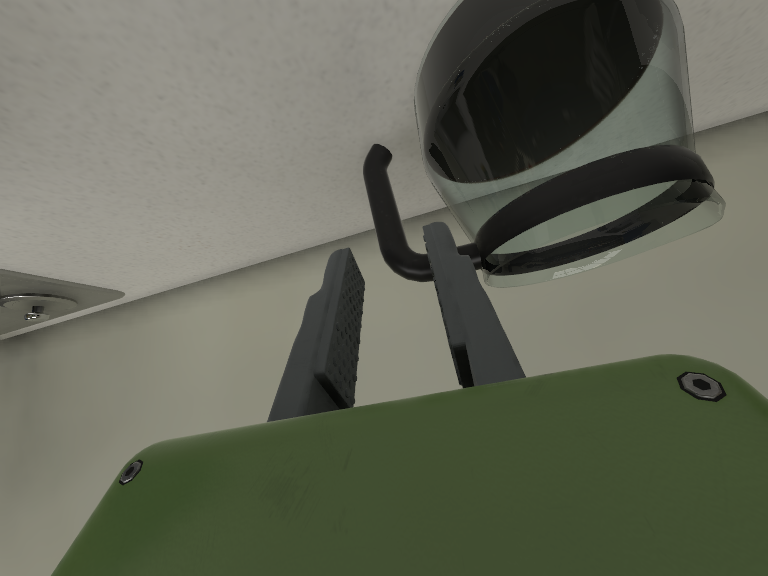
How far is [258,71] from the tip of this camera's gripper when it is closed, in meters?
0.12

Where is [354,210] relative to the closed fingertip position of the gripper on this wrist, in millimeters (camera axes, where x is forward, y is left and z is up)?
(161, 36, 62)

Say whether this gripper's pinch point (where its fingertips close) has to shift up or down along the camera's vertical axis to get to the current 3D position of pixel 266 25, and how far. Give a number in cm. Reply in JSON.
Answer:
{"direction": "up", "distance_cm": 10.5}

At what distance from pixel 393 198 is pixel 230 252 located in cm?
25.6

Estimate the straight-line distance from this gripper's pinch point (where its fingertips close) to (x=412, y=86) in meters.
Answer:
0.11

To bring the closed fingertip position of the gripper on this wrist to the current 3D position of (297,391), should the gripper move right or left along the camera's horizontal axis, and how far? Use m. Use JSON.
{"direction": "left", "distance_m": 0.026}

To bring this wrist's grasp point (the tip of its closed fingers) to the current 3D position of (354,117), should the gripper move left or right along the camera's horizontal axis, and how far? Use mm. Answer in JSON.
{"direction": "left", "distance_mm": 24}

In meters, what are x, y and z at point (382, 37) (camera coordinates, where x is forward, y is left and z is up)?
(0.151, 0.001, 0.135)

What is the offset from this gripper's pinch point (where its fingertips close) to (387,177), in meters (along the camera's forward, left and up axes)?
(0.037, 0.001, 0.048)

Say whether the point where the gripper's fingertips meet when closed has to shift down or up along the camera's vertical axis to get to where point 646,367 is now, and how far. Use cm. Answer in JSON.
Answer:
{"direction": "down", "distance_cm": 3.5}

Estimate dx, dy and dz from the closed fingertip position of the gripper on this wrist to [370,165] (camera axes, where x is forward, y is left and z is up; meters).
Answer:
(0.036, 0.012, 0.056)

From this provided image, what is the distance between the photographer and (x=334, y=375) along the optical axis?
0.08 meters

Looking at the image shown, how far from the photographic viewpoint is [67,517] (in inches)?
14.72

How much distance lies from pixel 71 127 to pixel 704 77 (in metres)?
0.44

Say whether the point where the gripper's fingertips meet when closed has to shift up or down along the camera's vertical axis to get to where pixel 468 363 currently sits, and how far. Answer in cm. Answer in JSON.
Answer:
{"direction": "down", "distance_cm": 4.3}

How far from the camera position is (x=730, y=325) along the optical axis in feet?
0.81

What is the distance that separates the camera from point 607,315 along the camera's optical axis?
0.27 m

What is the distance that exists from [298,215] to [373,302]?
0.13 meters

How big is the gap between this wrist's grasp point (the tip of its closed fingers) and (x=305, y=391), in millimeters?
91

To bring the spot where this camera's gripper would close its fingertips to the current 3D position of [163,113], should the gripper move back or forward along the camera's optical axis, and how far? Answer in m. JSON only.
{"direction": "forward", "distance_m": 0.023}
